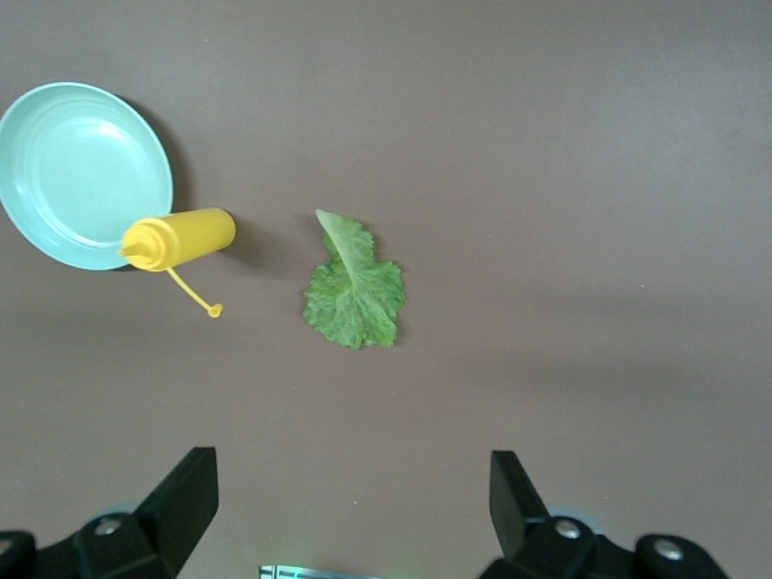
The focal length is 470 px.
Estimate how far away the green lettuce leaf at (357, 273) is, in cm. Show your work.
True span: about 14.4 cm
Edges: (347, 347), (365, 226)
Span in the image = sqrt((365 - 347)^2 + (347 - 226)^2) = 122 px
Depth = focal length * true span / span in the image = 470 * 14.4 / 122 = 55.5 cm
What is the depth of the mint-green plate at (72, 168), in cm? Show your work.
True span: about 19.8 cm
Edges: (86, 85), (86, 269)
Span in the image = 269 - 85 = 184 px
Depth = focal length * true span / span in the image = 470 * 19.8 / 184 = 50.6 cm
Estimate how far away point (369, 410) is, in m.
0.582
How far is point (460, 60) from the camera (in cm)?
47.7
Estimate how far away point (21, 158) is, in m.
0.514
